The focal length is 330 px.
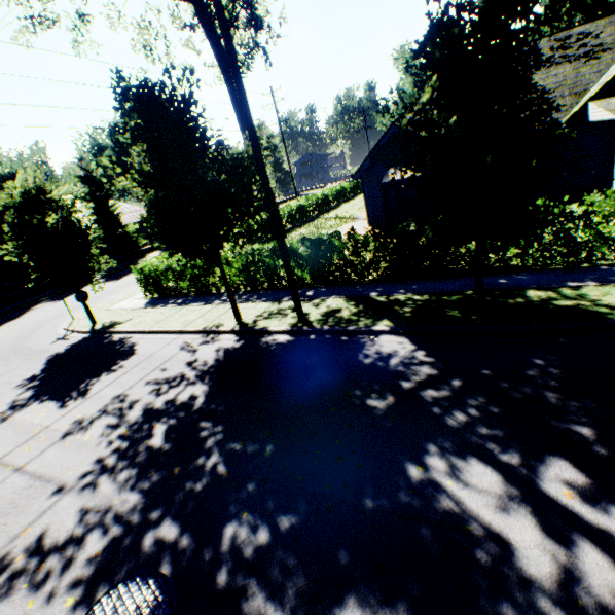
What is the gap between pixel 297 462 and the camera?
5.07 metres

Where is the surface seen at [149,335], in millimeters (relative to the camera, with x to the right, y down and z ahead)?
(-5636, 999, 11871)

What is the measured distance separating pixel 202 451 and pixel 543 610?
482cm

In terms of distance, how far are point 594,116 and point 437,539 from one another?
57.5 feet

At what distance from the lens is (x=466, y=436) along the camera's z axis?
4.77 metres

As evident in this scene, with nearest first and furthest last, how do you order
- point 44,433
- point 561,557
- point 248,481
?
point 561,557 < point 248,481 < point 44,433

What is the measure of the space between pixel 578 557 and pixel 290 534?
297 centimetres

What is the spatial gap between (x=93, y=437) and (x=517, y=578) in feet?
24.5

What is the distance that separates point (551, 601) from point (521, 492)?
1071 mm

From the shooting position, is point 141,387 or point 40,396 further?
point 40,396

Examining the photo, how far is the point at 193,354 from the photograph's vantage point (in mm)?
9542

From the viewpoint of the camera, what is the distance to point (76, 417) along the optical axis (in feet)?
25.8

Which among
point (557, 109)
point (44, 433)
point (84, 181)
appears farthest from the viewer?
point (84, 181)

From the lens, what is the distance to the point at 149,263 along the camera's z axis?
53.6 ft

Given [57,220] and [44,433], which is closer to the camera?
[44,433]

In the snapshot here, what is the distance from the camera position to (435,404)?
5485mm

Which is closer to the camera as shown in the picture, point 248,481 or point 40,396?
point 248,481

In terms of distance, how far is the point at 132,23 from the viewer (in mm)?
15644

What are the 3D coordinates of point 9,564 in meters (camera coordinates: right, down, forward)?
(-4.08, 3.51, 4.66)

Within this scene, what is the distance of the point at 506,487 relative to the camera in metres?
3.97

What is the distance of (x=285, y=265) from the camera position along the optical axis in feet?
29.4

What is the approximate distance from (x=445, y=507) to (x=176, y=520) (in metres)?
3.56

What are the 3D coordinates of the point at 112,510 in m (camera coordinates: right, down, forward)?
(-2.93, 3.05, 5.07)
